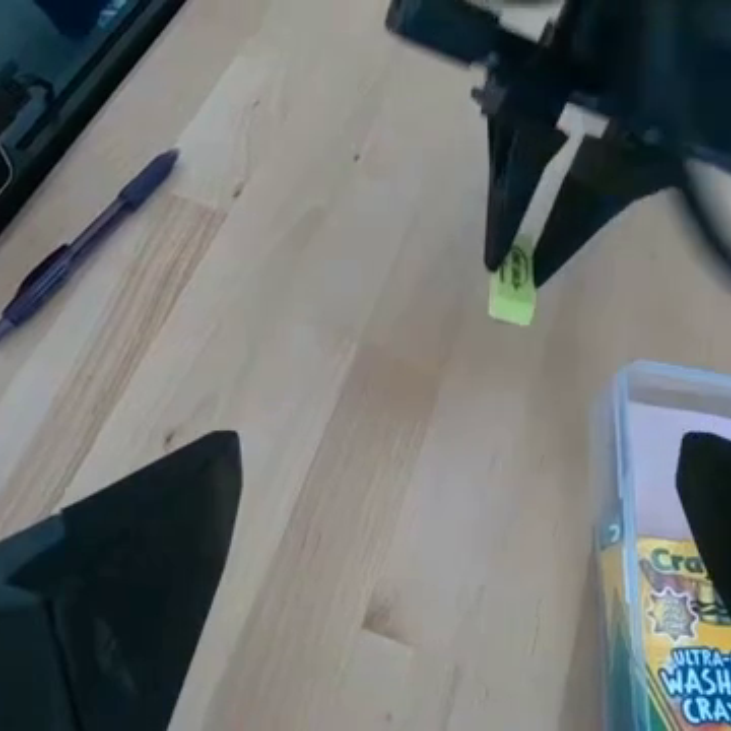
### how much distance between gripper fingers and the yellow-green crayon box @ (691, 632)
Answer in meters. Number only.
0.221

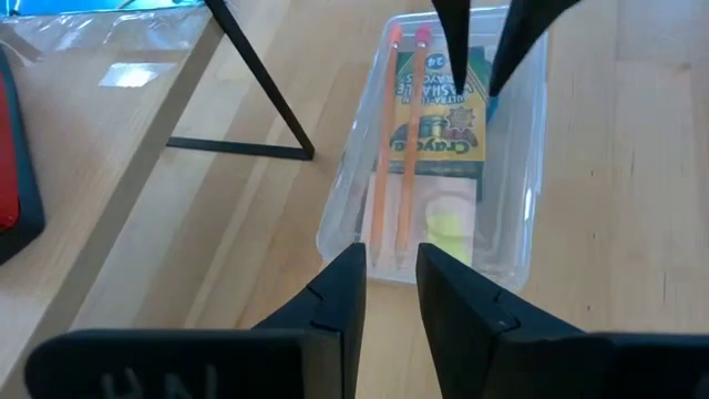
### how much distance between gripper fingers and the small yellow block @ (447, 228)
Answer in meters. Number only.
0.141

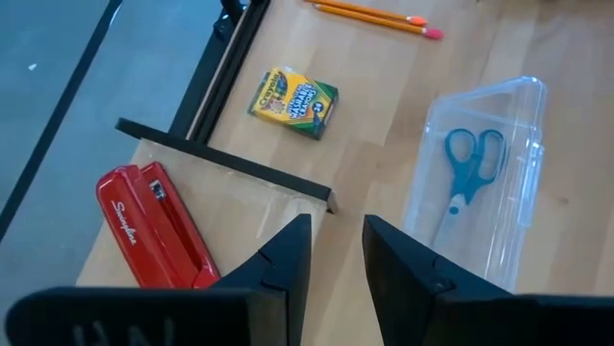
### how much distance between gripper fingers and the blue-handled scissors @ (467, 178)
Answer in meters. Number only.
0.350

